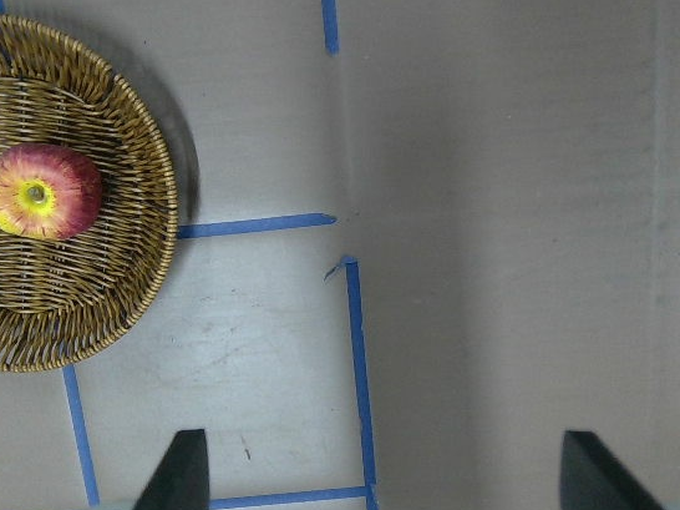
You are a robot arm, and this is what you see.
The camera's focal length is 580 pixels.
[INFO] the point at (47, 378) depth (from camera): 462 millimetres.
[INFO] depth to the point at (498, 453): 487 millimetres.
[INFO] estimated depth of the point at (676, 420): 486 millimetres.
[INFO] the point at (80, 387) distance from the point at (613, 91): 473 millimetres.
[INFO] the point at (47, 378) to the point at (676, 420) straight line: 520 millimetres.
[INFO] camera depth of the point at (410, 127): 434 millimetres.
